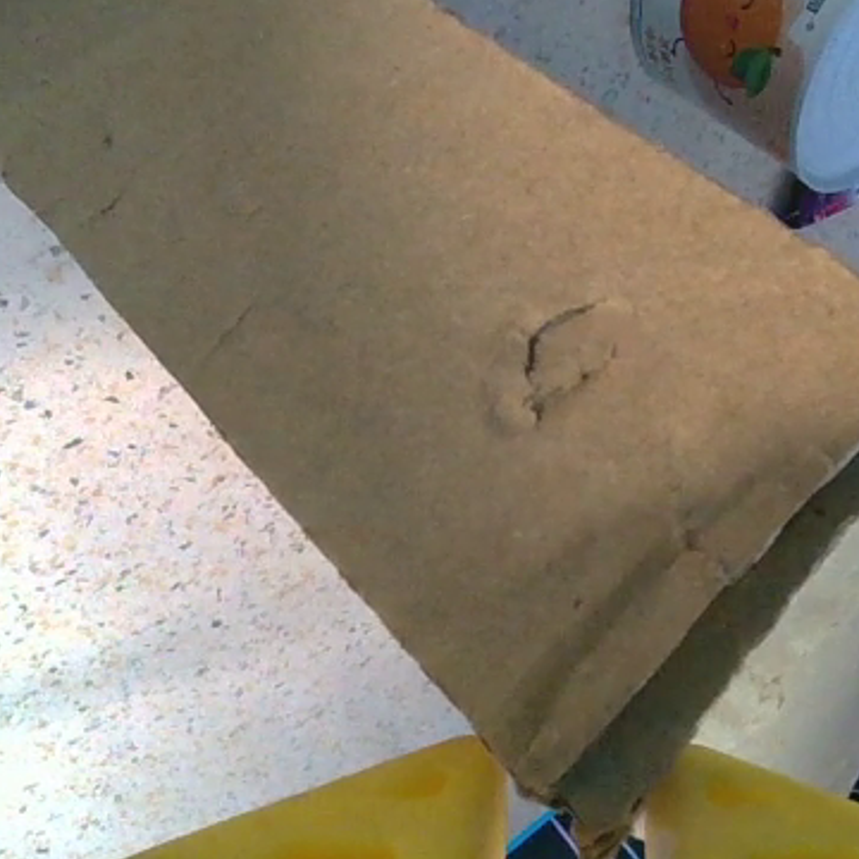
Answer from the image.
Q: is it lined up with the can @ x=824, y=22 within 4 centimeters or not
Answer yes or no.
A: no
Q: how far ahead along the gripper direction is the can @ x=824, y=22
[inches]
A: ~6.5 inches
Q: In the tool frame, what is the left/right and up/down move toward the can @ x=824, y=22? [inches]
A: 2.2 inches to the right, then 2.5 inches up
